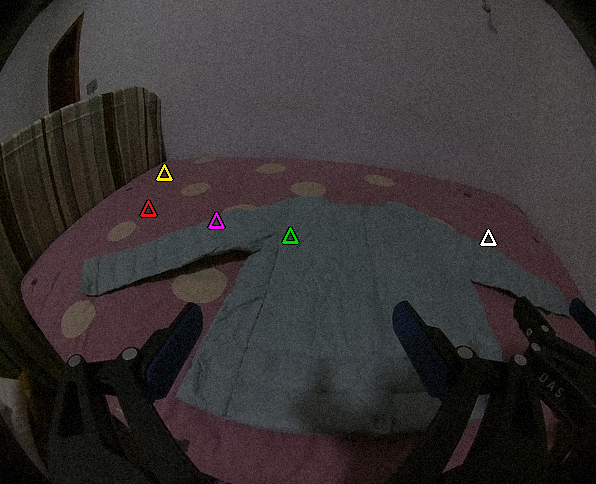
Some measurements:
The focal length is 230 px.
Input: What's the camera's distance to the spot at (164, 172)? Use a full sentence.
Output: In this image, the depth of the spot at (164, 172) is roughly 89.4 centimetres.
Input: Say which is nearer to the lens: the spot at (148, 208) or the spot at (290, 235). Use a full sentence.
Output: The nearer to the camera, of the spot at (148, 208) and the spot at (290, 235), is the spot at (290, 235).
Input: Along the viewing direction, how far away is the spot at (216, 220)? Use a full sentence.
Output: The distance from the camera to the spot at (216, 220) is 50.7 centimetres.
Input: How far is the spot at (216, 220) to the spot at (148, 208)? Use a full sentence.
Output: A string stretched from the spot at (216, 220) to the spot at (148, 208) would measure 31.0 centimetres.
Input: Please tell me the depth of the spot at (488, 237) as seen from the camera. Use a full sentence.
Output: The depth at the spot at (488, 237) is 49.5 centimetres.
